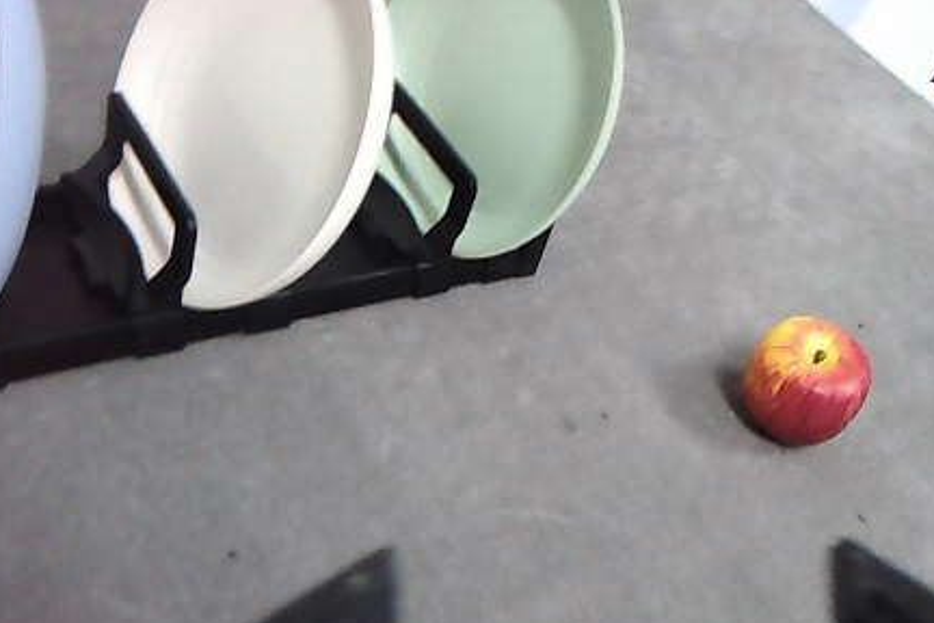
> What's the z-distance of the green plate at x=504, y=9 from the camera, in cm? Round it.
~59cm
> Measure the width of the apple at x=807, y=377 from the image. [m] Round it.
~0.08m
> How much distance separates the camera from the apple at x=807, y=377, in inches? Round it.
~22in
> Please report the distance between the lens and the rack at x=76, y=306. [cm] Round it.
~49cm
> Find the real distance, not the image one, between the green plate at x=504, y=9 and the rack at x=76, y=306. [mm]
~291mm
